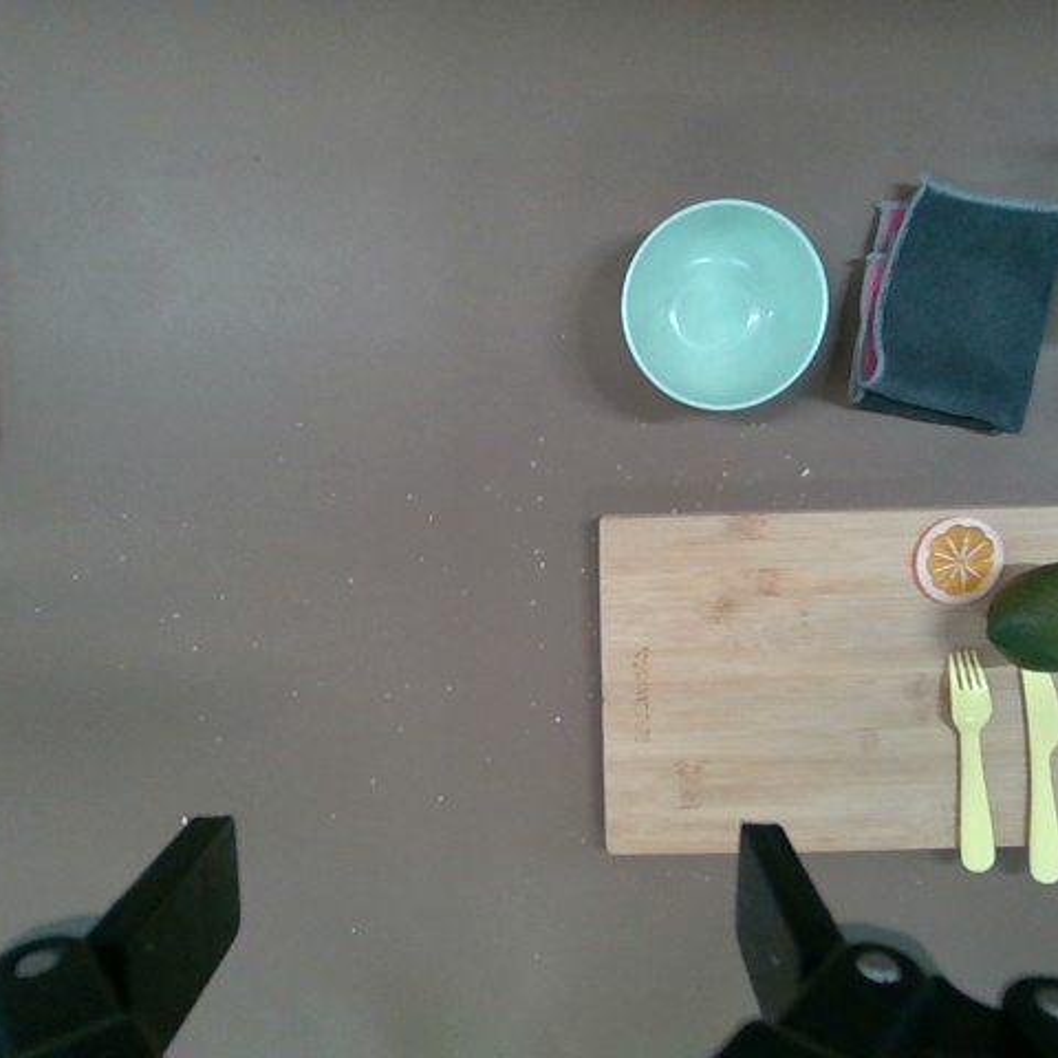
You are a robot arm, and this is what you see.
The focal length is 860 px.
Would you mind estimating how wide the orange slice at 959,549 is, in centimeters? approx. 5.5 cm
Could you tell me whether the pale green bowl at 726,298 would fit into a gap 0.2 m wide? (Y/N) Y
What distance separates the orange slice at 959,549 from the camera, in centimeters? approx. 54.8 cm
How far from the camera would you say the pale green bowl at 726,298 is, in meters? approx. 0.529 m
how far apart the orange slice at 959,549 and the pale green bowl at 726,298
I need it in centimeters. approx. 22.1 cm
